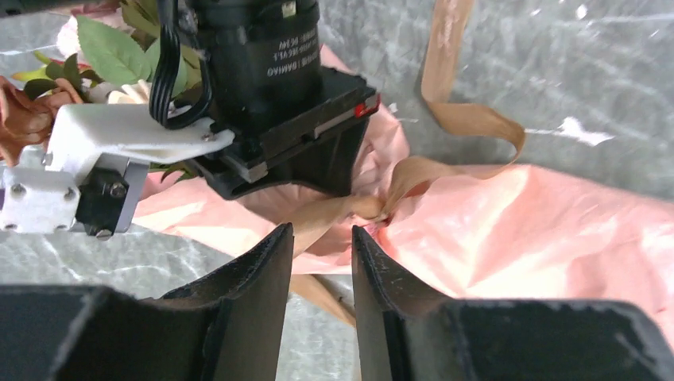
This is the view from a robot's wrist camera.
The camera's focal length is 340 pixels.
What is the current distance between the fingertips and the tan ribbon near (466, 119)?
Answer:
15.4 cm
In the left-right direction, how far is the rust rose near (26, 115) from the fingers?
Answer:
19.3 cm to the left
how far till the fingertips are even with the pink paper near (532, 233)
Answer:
3.3 cm
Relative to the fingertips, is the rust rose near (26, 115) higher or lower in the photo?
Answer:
higher
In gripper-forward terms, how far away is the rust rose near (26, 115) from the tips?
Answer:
9.3 cm
